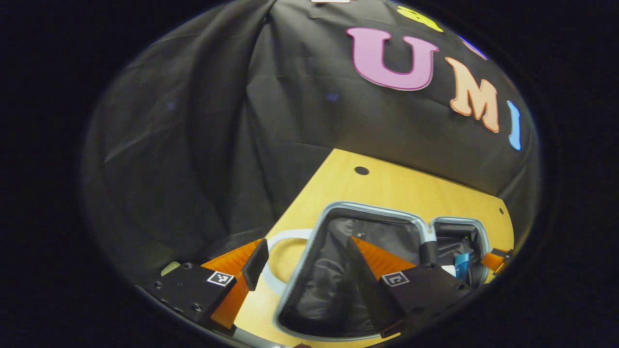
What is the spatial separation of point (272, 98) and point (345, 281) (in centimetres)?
69.5

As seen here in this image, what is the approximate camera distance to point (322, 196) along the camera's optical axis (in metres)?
0.41

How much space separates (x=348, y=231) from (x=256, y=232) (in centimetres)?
62.2

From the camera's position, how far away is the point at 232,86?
43.7cm

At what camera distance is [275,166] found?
74.2 cm

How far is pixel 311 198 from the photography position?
1.314 feet

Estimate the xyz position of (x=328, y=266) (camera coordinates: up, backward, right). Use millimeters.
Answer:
(-162, -204, 30)

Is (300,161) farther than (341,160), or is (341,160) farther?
(300,161)

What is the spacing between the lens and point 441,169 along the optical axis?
499mm

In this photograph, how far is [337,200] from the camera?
0.40 m

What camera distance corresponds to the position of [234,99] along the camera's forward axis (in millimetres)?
475

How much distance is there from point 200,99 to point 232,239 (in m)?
0.69

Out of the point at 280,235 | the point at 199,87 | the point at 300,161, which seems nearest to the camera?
the point at 280,235

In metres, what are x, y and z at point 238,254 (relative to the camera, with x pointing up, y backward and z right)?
(-0.069, -0.097, -0.054)

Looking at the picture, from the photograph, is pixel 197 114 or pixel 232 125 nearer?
pixel 197 114

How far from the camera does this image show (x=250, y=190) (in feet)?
2.24

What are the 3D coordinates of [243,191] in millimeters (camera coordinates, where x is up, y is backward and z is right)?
(-80, -657, -294)

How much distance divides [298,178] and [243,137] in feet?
1.18

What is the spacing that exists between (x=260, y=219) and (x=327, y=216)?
23.37 inches

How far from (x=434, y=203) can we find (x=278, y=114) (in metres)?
0.71

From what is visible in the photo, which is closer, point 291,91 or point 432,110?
point 432,110

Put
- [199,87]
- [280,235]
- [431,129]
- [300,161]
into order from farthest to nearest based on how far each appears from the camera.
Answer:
1. [300,161]
2. [431,129]
3. [199,87]
4. [280,235]

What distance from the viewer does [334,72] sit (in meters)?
0.43
